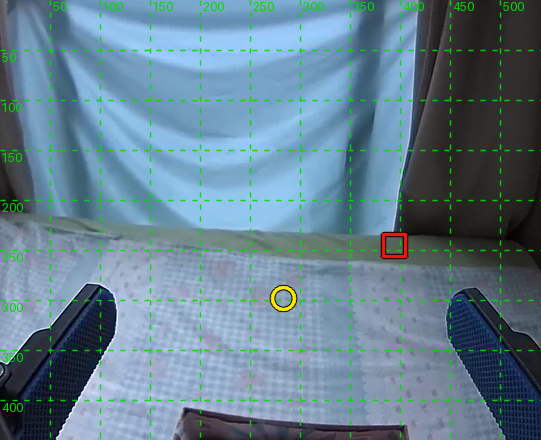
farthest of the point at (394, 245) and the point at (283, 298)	the point at (394, 245)
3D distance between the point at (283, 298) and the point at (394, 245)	0.35 m
